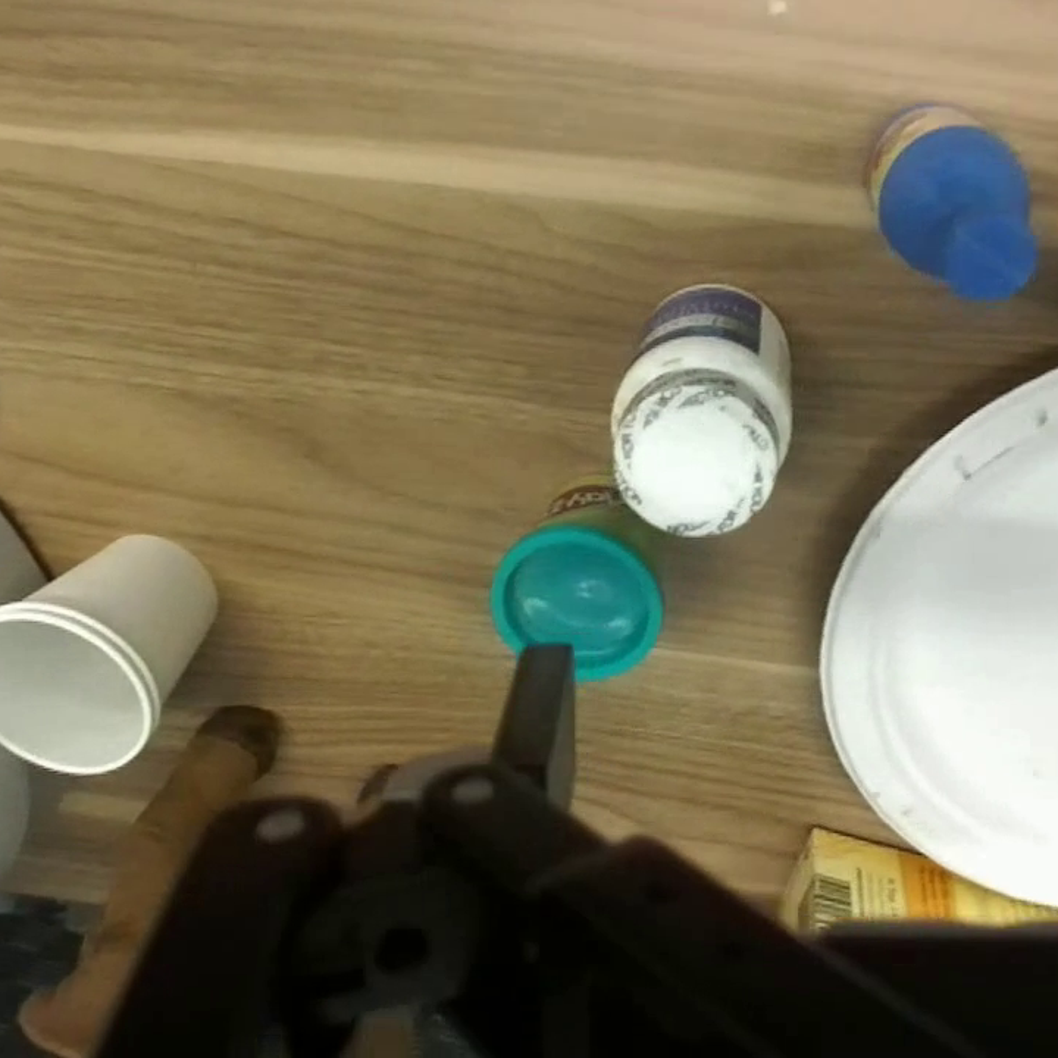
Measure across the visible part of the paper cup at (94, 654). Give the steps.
Real size ≈ 5.9 cm
Edge pixels: (54, 581), (144, 744)
Size in pixels = √((144 − 54)² + (744 − 581)²) = 186 px
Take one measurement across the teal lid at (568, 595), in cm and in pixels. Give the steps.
Real size ≈ 5.0 cm
Edge pixels: (500, 565), (657, 635)
Size in pixels = √((657 − 500)² + (635 − 565)²) = 172 px
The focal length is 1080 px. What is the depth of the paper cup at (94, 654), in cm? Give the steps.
Distance from the camera = focal length × real size ÷ size in pixels = 1080 × 5.9 ÷ 186 = 34.3 cm
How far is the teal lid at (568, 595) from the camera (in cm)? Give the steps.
Distance from the camera = focal length × real size ÷ size in pixels = 1080 × 5.0 ÷ 172 = 31.4 cm
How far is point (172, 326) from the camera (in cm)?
34.5
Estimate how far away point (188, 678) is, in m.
0.411
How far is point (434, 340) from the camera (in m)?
0.337
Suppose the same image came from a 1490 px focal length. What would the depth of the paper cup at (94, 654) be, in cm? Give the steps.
Distance from the camera = focal length × real size ÷ size in pixels = 1490 × 5.9 ÷ 186 = 47.3 cm
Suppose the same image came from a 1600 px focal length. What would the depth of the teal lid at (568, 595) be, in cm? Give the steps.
Distance from the camera = focal length × real size ÷ size in pixels = 1600 × 5.0 ÷ 172 = 46.5 cm
